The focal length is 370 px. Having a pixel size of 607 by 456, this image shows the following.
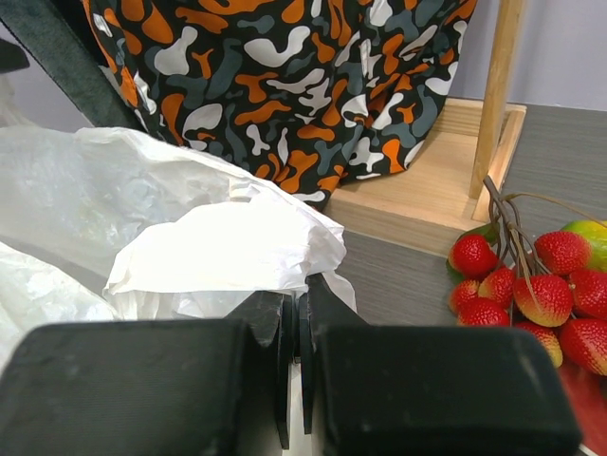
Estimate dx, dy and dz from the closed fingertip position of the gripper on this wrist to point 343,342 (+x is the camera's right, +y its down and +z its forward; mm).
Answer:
(7, -6, -110)

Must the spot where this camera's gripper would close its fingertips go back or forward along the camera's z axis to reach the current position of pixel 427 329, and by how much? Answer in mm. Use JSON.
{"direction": "back", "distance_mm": 115}

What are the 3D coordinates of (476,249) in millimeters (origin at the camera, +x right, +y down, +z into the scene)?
(148, 19, 320)

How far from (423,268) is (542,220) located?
147 millimetres

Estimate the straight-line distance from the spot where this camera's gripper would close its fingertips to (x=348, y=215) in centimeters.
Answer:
28.9

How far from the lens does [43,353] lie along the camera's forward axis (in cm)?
3.3

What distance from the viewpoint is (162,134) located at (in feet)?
0.98

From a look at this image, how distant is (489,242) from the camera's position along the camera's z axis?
32.8 centimetres

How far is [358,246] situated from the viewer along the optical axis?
1.428 feet

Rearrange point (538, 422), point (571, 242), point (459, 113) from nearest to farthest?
point (538, 422)
point (571, 242)
point (459, 113)

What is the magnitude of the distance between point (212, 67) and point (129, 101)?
9.0 centimetres

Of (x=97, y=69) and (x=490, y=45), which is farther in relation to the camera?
(x=490, y=45)

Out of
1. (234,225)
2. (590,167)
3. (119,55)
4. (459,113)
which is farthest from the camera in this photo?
(459,113)

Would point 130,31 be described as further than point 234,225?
Yes

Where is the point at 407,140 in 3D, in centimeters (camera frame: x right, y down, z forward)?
(13.6, -11.6, 49.4)

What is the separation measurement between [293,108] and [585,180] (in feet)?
1.16

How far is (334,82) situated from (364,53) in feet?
0.15

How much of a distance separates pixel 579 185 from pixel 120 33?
490 mm

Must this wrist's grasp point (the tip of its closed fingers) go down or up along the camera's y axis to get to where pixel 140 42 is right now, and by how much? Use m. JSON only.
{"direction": "up", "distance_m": 0.154}

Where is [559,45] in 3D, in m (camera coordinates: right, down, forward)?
(0.338, -0.242, 0.489)

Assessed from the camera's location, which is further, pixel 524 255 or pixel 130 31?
pixel 524 255

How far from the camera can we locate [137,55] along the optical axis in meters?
0.28

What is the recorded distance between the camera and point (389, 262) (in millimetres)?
411

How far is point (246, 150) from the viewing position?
16.51 inches

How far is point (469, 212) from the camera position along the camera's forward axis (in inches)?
16.94

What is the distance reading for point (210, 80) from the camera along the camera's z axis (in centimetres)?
33.6

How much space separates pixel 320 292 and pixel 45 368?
8.0 centimetres
